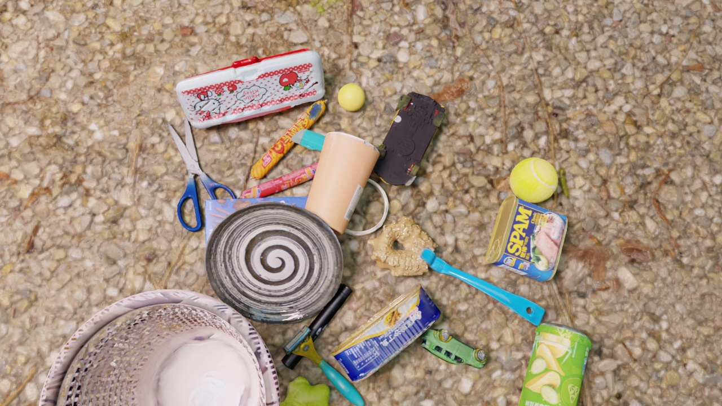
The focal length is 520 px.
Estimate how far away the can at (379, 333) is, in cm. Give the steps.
Opposite edges: (344, 370), (431, 298)
True size ≈ 14.6 cm
Size in the image = √((431 − 344)² + (370 − 298)²) = 113 px
Depth = focal length × true size / size in the image = 520 × 14.6 / 113 = 67.2 cm
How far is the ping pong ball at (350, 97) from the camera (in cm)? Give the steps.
Opposite edges: (351, 83), (351, 111)
True size ≈ 4.3 cm
Size in the image = 111 − 83 = 28 px
Depth = focal length × true size / size in the image = 520 × 4.3 / 28 = 79.9 cm
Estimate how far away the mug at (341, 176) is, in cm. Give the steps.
Opposite edges: (361, 138), (325, 223)
True size ≈ 12.4 cm
Size in the image = √((361 − 325)² + (223 − 138)²) = 92 px
Depth = focal length × true size / size in the image = 520 × 12.4 / 92 = 70.1 cm
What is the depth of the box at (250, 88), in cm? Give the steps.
Opposite edges: (180, 105), (322, 70)
True size ≈ 20.6 cm
Size in the image = √((322 − 180)² + (105 − 70)²) = 146 px
Depth = focal length × true size / size in the image = 520 × 20.6 / 146 = 73.4 cm
